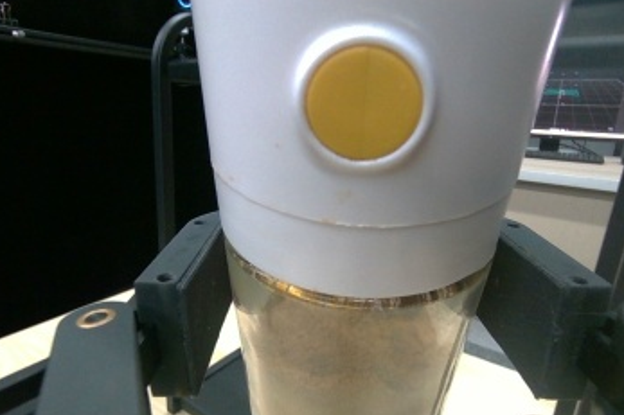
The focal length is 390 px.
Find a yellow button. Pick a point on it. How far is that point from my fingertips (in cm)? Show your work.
Where the fingertips would meet: pixel (345, 233), depth: about 11.2 cm
Yellow button: pixel (362, 101), depth: about 4.9 cm
Forward = object depth - fingertip depth = 4.9 - 11.2 = -6.3 cm
Right of the fingertips: about -0.3 cm
Down from the fingertips: about -2.0 cm
Straight-line distance = sqrt(forward^2 + right^2 + down^2) = sqrt((-6.3)^2 + (-0.3)^2 + (-2.0)^2) = 6.6 cm
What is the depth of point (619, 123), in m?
1.43
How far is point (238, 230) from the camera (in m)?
0.07
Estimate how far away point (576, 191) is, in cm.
109.0
